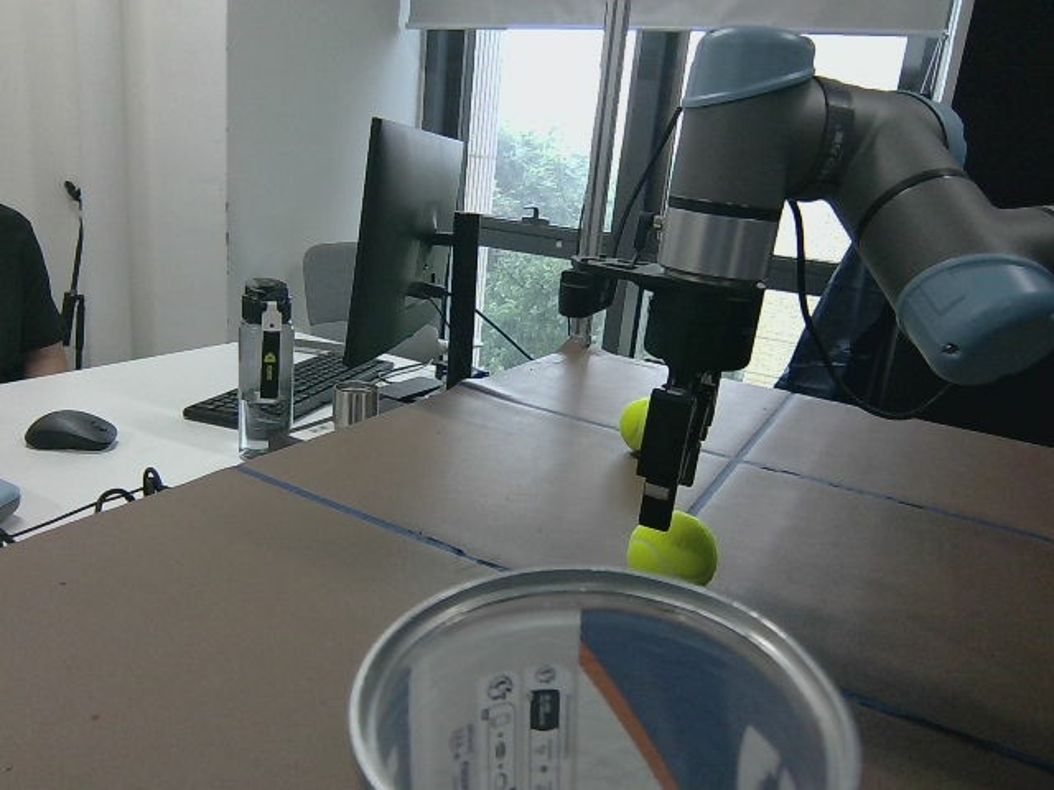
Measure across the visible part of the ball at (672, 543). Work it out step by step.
Real span ≈ 6.6 cm
Opposite edges: (631, 534), (717, 553)
Span in pixels = √((717 − 631)² + (553 − 534)²) = 88 px
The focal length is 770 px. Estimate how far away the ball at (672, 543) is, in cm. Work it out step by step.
Depth = focal length × real span / span in pixels = 770 × 6.6 / 88 = 57.8 cm
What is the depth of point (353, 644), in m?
0.497
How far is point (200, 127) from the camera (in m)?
2.127
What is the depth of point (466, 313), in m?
1.225
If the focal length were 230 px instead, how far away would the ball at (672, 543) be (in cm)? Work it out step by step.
Depth = focal length × real span / span in pixels = 230 × 6.6 / 88 = 17.2 cm
